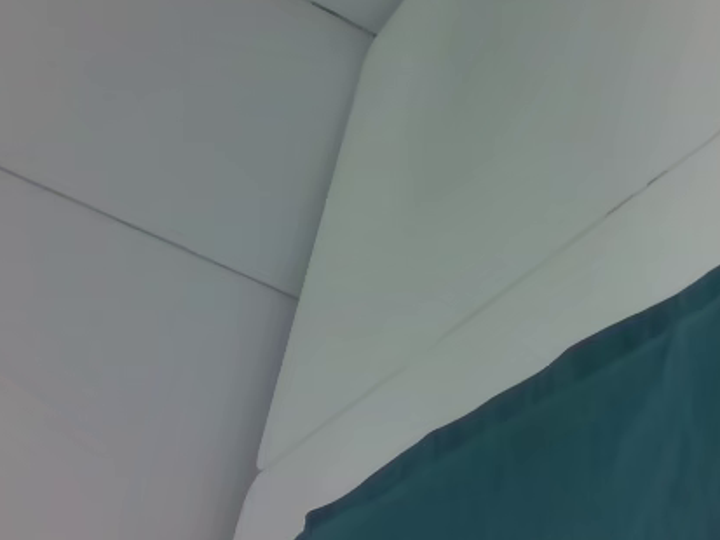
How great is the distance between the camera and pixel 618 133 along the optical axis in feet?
1.989

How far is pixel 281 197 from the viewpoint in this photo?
3.982ft

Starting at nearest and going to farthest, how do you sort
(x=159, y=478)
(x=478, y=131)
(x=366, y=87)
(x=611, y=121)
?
(x=611, y=121) < (x=478, y=131) < (x=159, y=478) < (x=366, y=87)

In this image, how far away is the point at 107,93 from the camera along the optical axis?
1.153 meters

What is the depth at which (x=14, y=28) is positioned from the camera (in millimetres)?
1128

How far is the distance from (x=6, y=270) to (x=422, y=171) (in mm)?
426

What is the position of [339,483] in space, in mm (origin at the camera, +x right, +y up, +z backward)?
(-16, -159, -793)

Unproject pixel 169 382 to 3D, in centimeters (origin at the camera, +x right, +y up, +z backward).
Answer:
(-19.2, -11.4, -107.0)

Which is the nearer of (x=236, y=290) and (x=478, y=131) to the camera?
(x=478, y=131)

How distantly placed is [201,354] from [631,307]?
65.5cm

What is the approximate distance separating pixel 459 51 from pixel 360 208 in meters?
0.196

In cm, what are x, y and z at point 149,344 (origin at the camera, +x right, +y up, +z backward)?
(-21.5, -7.5, -107.5)

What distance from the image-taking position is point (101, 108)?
114.4 centimetres

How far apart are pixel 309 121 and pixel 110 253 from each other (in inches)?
12.31

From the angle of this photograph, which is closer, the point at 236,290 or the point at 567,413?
the point at 567,413

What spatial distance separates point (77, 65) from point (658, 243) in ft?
2.638

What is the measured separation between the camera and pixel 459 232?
77.9cm

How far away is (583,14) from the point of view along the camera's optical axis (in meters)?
0.729

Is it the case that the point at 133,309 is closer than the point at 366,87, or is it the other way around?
the point at 133,309

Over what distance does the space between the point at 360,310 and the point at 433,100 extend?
0.708 ft

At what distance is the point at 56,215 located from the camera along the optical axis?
108.0cm

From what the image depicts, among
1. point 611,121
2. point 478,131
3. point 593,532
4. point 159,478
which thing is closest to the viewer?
point 593,532

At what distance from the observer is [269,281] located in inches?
45.93
